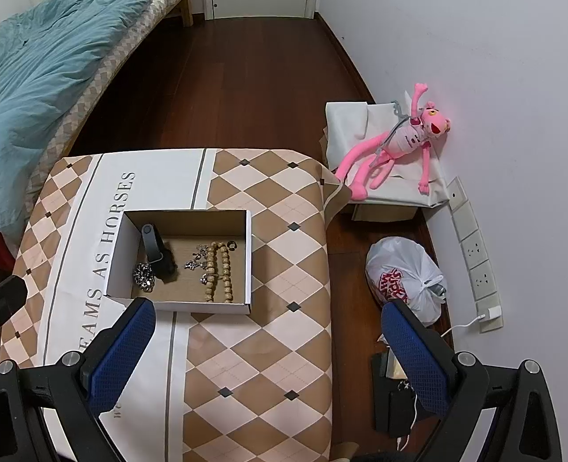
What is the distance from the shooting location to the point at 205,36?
1.562 metres

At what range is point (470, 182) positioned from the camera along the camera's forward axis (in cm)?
61.2

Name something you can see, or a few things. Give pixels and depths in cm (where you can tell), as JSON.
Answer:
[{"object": "silver chain", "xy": [144, 278]}, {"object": "black smartwatch", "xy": [157, 253], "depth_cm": 32.3}, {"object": "wooden bead string", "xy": [219, 271]}, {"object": "patterned cloth", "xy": [270, 275], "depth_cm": 37.3}, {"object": "shallow cardboard box", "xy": [115, 258], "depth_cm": 29.7}, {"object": "pink plush toy", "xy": [398, 143], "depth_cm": 76.5}]

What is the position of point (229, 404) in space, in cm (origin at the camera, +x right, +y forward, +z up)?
(-6.5, 28.9, -21.9)

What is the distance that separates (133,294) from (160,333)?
0.069m

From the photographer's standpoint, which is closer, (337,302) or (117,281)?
(117,281)

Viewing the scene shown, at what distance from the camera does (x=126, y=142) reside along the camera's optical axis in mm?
1031

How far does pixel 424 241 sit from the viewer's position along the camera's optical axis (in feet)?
2.808

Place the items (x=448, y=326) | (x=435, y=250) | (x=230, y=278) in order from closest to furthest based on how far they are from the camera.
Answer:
(x=230, y=278) → (x=448, y=326) → (x=435, y=250)

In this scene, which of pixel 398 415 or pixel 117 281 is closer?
pixel 117 281

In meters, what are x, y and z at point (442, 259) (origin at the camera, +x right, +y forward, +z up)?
(0.511, 0.770, -0.093)

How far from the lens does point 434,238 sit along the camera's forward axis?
815 millimetres

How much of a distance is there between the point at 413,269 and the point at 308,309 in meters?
0.479

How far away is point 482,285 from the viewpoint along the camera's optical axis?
0.571 meters

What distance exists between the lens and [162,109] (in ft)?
3.748

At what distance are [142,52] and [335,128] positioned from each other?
1.582 metres

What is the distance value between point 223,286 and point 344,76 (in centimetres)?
147.7

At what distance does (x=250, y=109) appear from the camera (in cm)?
116.9
